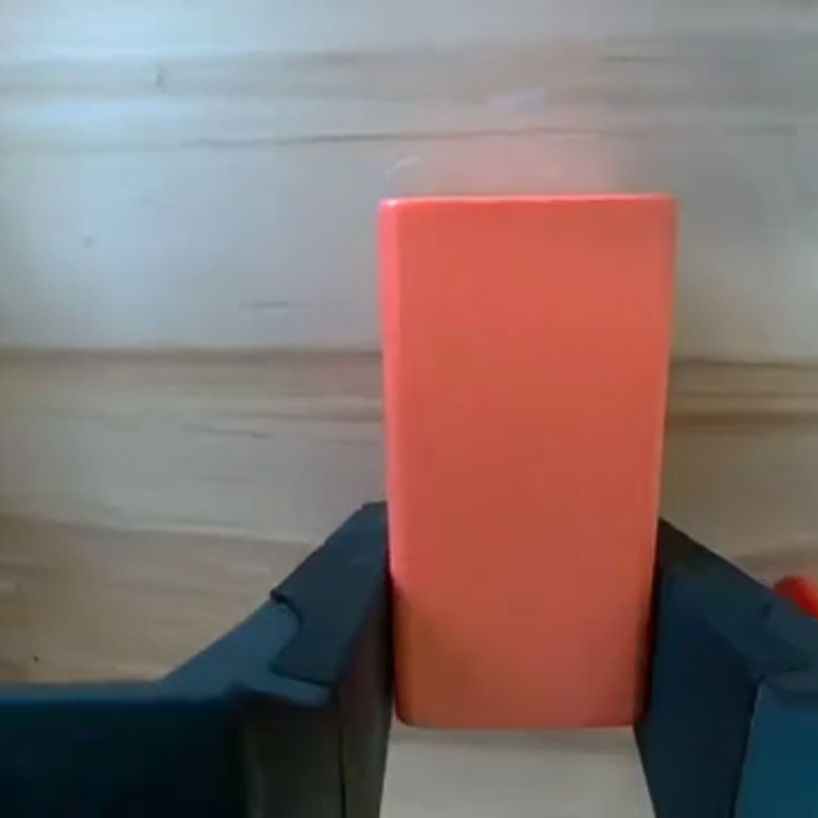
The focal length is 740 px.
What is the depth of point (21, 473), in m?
0.106
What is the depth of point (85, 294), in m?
0.098
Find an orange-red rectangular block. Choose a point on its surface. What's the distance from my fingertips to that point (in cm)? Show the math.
Where the fingertips would meet: pixel (507, 544), depth ≈ 11.0 cm
Orange-red rectangular block: pixel (528, 276), depth ≈ 7.3 cm
Forward = object depth − fingertip depth = 7.3 − 11.0 = -3.7 cm
Right of the fingertips ≈ -0.1 cm
Down from the fingertips ≈ -3.3 cm
Total distance = √(forward² + right² + down²) = √((-3.7)² + (-0.1)² + (-3.3)²) = 5.0 cm
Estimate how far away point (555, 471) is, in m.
0.076
